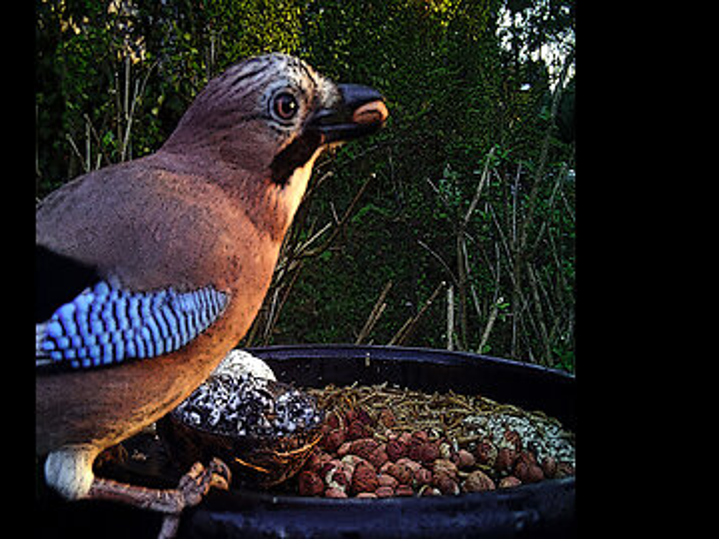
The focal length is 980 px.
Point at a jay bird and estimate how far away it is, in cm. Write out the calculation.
Position in the image: (172, 266)
Edge pixels: (48, 482), (296, 58)
Apparent span = √((296 − 48)² + (482 − 58)²) = 491 px
Physical span ≈ 16.0 cm
Distance = focal length × physical span / apparent span = 980 × 16.0 / 491 = 31.9 cm
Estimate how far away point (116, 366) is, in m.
0.310
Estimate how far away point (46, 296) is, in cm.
30.3
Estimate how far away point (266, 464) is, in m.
0.390
